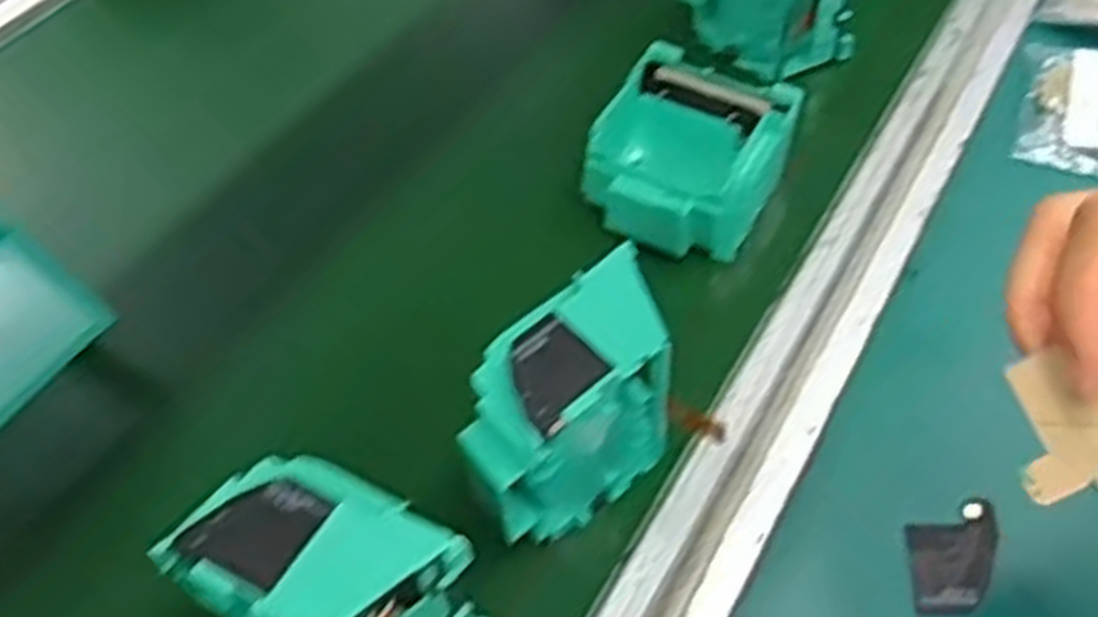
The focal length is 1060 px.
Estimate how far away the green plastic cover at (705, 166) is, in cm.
45.7
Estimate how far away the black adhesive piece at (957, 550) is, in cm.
35.5
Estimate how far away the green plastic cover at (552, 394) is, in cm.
34.3
